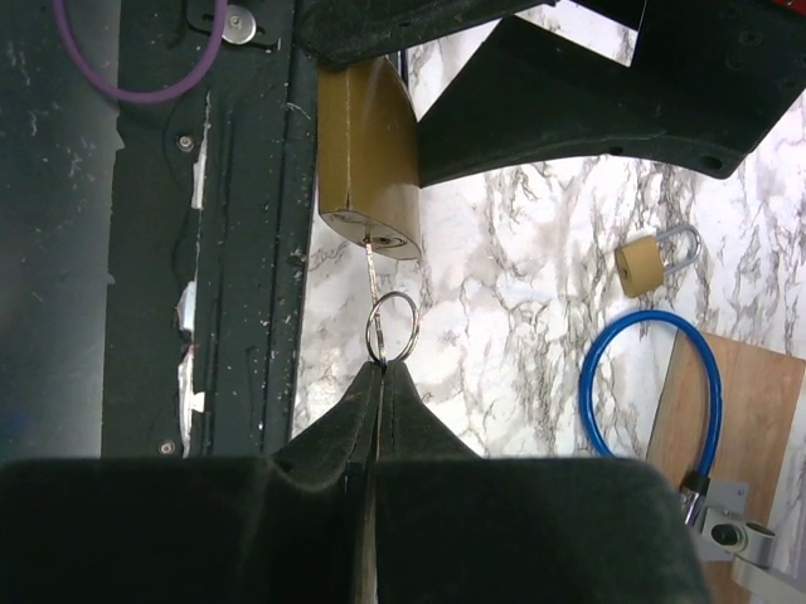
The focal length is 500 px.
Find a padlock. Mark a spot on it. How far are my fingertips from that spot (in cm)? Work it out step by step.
Where the fingertips would meet: pixel (386, 370), depth ≈ 14.9 cm
Padlock: pixel (642, 269), depth ≈ 52.4 cm
Ahead = object depth - fingertip depth = 52.4 - 14.9 = 37.5 cm
Right of the fingertips ≈ 25.8 cm
Down from the fingertips ≈ -5.7 cm
Distance = √(ahead² + right² + down²) = √(37.5² + 25.8² + (-5.7)²) = 45.9 cm
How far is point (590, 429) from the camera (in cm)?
52.5
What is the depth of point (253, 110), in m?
0.399
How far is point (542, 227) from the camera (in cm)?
49.7
